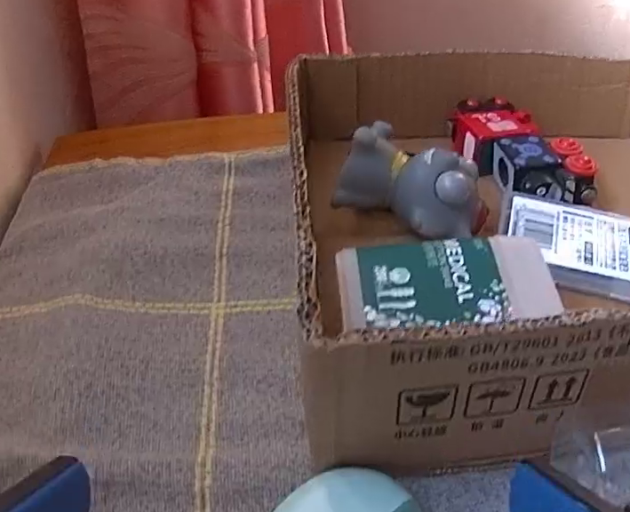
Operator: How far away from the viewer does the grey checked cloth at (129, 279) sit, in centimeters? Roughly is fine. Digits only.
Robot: 33
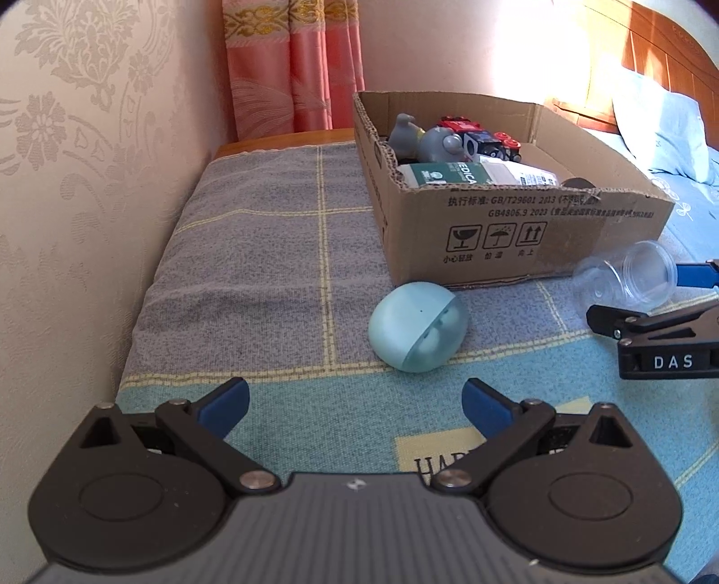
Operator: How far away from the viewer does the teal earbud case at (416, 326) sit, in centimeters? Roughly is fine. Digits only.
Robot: 17
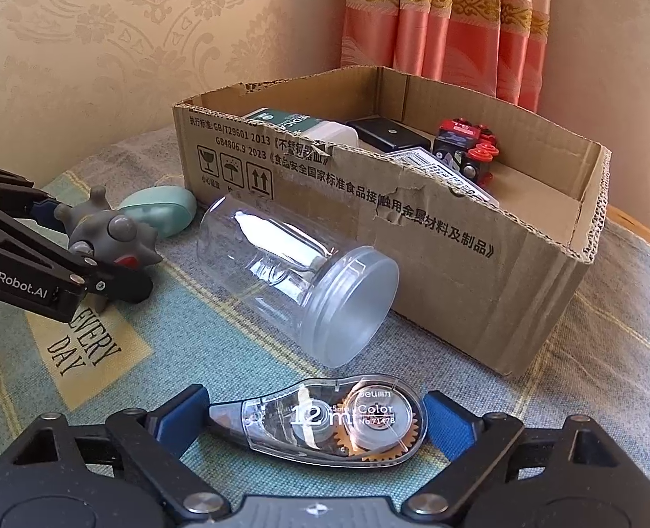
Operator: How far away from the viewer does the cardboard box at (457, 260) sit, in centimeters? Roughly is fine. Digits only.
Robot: 15
